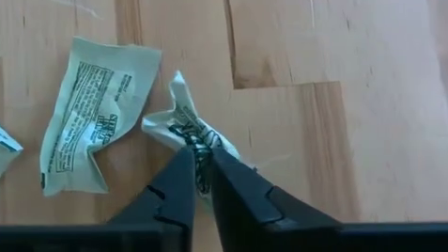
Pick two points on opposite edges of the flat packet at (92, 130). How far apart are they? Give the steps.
True size: about 5.5 cm
Opposite edges: (75, 190), (118, 45)
Size in pixels = sqrt((118 - 75)^2 + (190 - 45)^2) = 151 px
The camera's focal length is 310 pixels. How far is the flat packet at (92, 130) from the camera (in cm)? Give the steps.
Depth = focal length * true size / size in pixels = 310 * 5.5 / 151 = 11.3 cm
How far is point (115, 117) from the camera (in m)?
0.110
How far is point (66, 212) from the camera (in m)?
0.110
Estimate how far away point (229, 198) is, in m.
0.083
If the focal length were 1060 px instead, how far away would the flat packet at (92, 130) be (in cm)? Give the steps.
Depth = focal length * true size / size in pixels = 1060 * 5.5 / 151 = 38.6 cm
